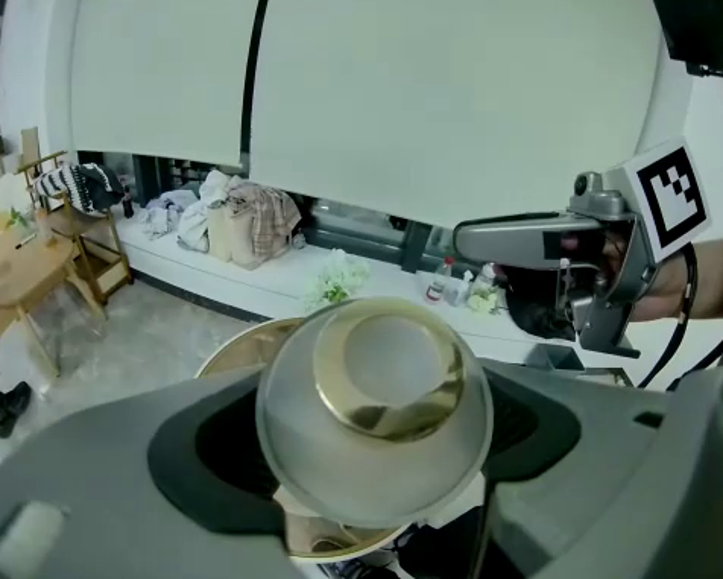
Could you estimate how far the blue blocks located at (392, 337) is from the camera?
not in this picture

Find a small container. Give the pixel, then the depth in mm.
(372, 392), 78mm

